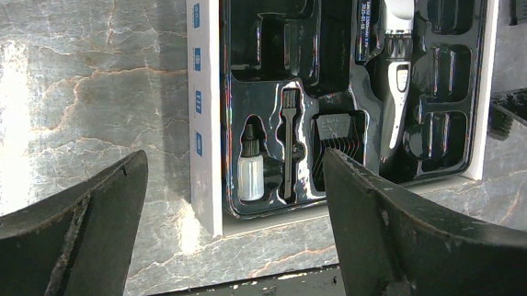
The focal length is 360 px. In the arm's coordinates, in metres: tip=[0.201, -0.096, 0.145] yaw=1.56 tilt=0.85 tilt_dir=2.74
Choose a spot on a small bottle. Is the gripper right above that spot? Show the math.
Small bottle: at (250, 176)
Spot straight below the gripper: (165, 120)
Error right in the image ~ 0.047 m
Error up in the image ~ -0.036 m
Image right, in the arm's axes = (cos(yaw), sin(yaw)) = (cos(1.56), sin(1.56)) = (0.011, 1.000)
Image up, in the arm's axes = (-sin(yaw), cos(yaw)) = (-1.000, 0.011)
Move = error right * image right + error up * image up = 0.047 * (0.011, 1.000) + (-0.036) * (-1.000, 0.011) = (0.037, 0.047) m
New position = tip + move = (0.201, -0.096) + (0.037, 0.047) = (0.238, -0.049) m
Length of the move = sqrt(0.037**2 + 0.047**2) = 0.060 m
Lined up (within 0.02 m)? 0.060 >= 0.02, so no
